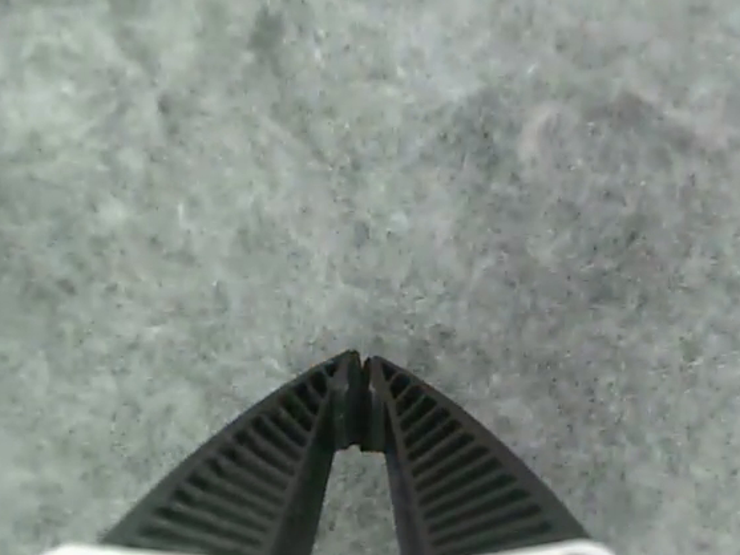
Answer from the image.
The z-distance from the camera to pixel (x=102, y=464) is 13 centimeters.
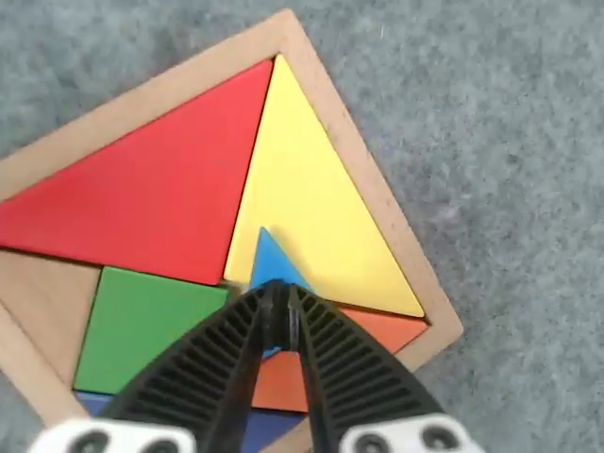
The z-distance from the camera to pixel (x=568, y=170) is 16 centimeters.
